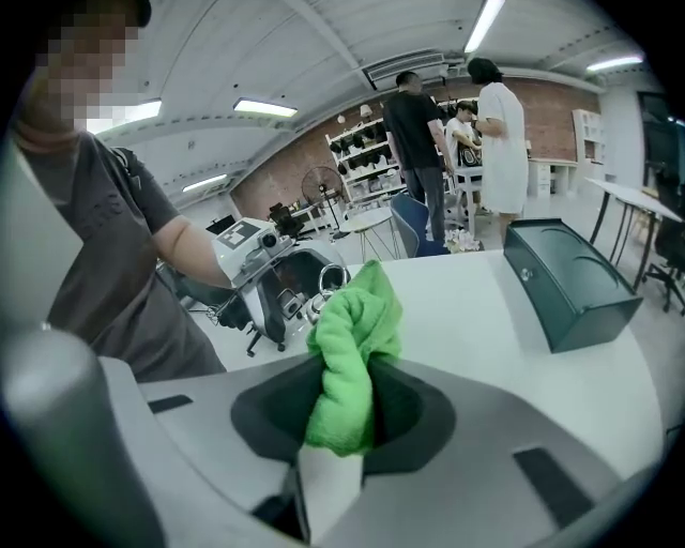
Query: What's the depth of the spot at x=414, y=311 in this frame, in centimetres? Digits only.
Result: 26.8
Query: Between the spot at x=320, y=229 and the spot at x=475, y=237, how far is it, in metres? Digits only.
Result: 3.777
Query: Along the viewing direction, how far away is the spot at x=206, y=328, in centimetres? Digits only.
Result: 227.4
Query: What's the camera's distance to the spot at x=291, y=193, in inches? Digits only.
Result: 168.7
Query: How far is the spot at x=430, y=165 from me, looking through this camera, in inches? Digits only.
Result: 42.8
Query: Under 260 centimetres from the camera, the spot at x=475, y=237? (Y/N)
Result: Y.
